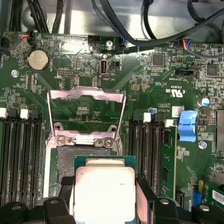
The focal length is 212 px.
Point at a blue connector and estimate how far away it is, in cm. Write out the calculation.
Pixel: (187, 125)
Edge pixels: (186, 141), (187, 110)
Size in the image = √((187 − 186)² + (141 − 110)²) = 31 px
True size ≈ 3.1 cm
Distance from the camera = focal length × true size ÷ size in the image = 212 × 3.1 ÷ 31 = 21.2 cm
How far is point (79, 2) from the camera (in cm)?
23.6
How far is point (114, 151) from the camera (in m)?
0.21
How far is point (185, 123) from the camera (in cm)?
21.2
